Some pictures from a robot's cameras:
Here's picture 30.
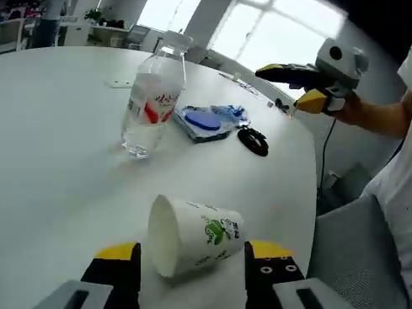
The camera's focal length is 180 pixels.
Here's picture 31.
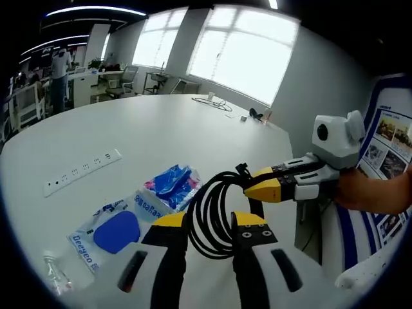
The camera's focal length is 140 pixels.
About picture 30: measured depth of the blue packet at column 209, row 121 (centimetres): 43
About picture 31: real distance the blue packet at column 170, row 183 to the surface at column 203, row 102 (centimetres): 107
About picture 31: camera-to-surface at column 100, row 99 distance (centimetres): 234
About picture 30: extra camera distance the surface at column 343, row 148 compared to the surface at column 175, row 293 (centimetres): 176
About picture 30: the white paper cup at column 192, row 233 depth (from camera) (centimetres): 12
